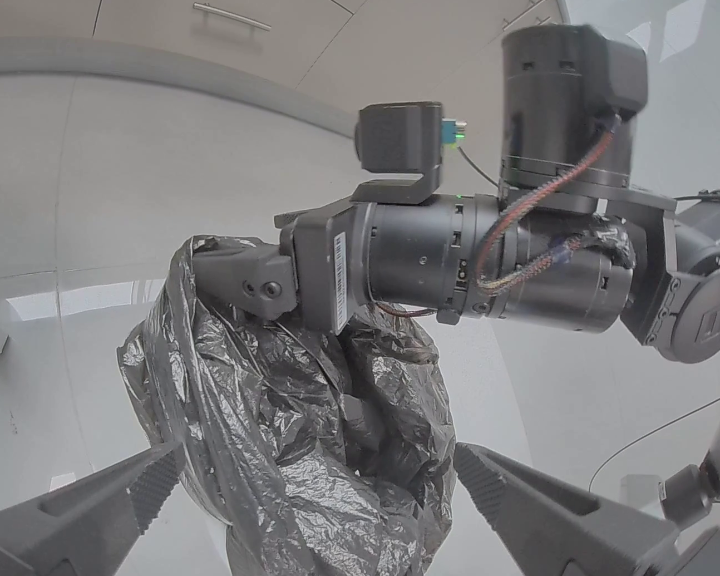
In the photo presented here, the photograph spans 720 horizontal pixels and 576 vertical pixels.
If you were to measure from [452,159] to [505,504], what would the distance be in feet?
4.359

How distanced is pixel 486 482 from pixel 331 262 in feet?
0.301

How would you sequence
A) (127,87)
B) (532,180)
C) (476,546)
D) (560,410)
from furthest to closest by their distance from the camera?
(560,410) > (476,546) > (127,87) > (532,180)

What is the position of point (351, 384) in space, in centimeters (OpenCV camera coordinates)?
(-0.5, 7.0, 20.5)

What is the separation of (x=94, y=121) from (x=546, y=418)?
1.554 meters

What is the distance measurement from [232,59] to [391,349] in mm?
651

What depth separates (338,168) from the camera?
2.664 feet

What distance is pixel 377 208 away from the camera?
0.129m

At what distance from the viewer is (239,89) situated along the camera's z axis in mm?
599

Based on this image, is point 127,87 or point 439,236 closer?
point 439,236

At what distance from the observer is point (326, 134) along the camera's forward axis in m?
0.859

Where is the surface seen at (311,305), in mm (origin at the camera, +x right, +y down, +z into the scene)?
(-20, 7, 119)

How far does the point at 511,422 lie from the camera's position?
0.958 meters

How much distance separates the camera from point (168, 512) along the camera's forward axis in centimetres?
23.9

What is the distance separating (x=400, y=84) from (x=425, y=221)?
0.816 meters

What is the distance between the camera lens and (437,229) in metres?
0.119

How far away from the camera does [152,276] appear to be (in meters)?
0.348

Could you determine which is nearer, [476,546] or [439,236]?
[439,236]

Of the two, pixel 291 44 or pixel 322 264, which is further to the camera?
pixel 291 44

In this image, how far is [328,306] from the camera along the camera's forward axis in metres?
0.117

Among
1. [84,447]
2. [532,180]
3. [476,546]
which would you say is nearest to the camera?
[532,180]

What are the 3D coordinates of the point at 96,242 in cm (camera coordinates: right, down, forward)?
(-36.6, -7.2, 30.1)

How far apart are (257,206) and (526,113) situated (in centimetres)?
52.7
